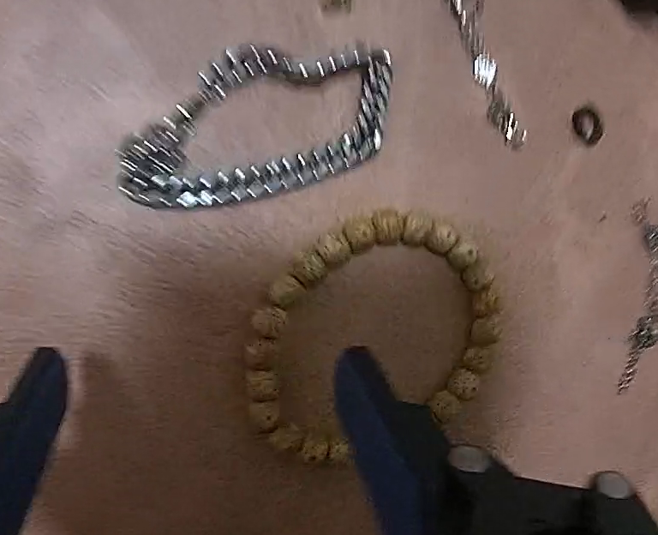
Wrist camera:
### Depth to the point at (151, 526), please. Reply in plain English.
It's about 128 mm away.

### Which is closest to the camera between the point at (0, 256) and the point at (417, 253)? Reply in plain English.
The nearer one is the point at (0, 256).

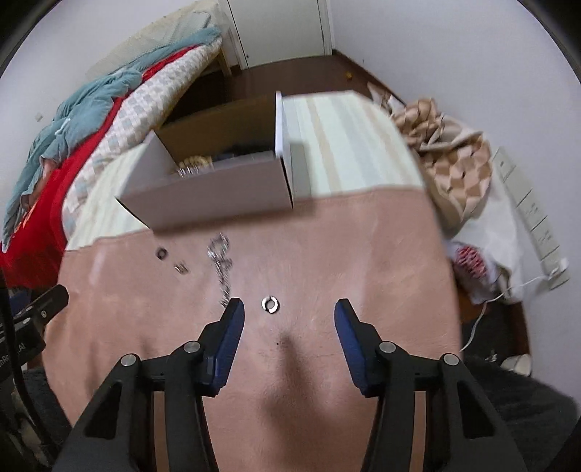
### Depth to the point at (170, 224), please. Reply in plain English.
It's about 228 mm away.

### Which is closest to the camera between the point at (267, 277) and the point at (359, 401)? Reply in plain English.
The nearer one is the point at (359, 401).

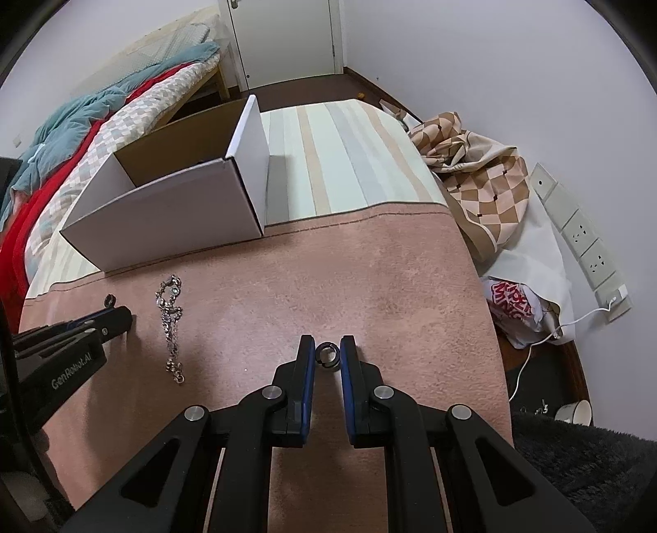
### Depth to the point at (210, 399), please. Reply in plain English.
It's about 120 mm away.

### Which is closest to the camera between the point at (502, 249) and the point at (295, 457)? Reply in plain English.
The nearer one is the point at (295, 457).

